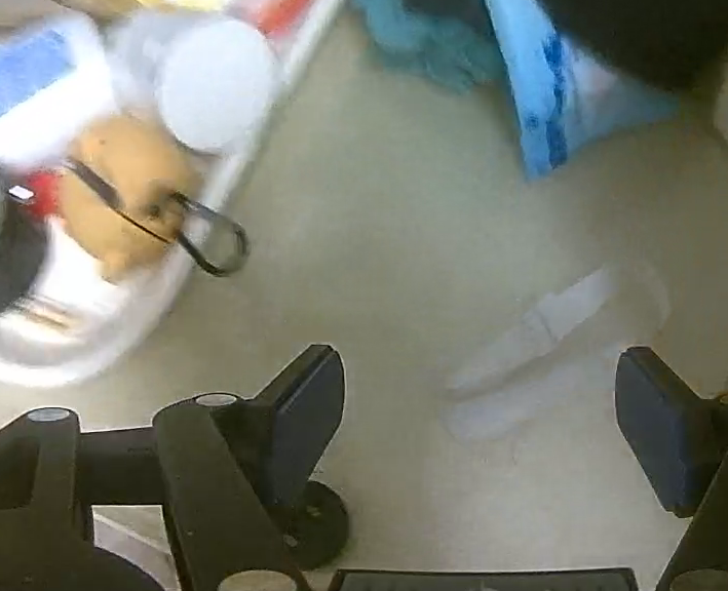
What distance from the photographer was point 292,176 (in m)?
0.309

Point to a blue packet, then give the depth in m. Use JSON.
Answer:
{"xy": [540, 60], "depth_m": 0.259}

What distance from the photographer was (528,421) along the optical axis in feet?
0.808

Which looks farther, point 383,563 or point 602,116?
point 602,116

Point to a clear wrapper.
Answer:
[550,337]

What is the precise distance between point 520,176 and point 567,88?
0.042m

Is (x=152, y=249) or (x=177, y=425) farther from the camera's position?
(x=152, y=249)

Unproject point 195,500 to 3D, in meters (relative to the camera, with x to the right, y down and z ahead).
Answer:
(-0.019, 0.023, 0.084)

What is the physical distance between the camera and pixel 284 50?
0.337 metres

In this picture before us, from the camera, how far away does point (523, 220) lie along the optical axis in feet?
0.931

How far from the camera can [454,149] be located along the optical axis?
30.4 centimetres

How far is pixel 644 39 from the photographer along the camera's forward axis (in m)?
0.251

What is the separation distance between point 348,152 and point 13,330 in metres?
0.158

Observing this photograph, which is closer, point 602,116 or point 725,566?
point 725,566

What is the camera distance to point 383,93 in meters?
0.324

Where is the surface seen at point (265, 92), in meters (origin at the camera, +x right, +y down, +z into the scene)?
(-0.040, -0.079, 0.295)

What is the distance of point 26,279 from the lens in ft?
0.946

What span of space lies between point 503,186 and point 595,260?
0.156 feet

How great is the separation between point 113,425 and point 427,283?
127mm
